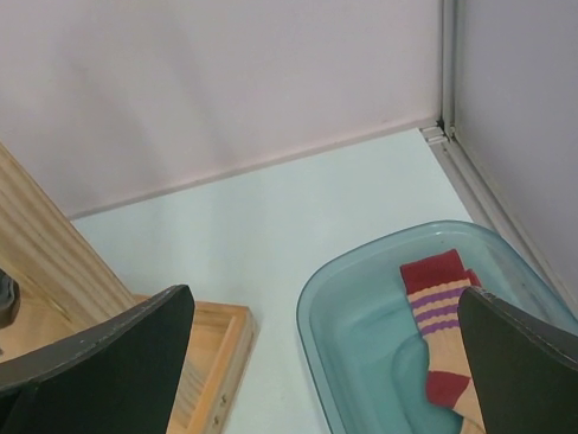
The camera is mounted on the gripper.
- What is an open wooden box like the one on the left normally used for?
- It is used for holding or storing small items.
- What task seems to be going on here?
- The gripper seems to be handling striped socks in a blue-green basin.
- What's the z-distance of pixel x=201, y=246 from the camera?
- 71.0 cm.
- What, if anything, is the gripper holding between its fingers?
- nothing
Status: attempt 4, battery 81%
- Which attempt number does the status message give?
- attempt 4
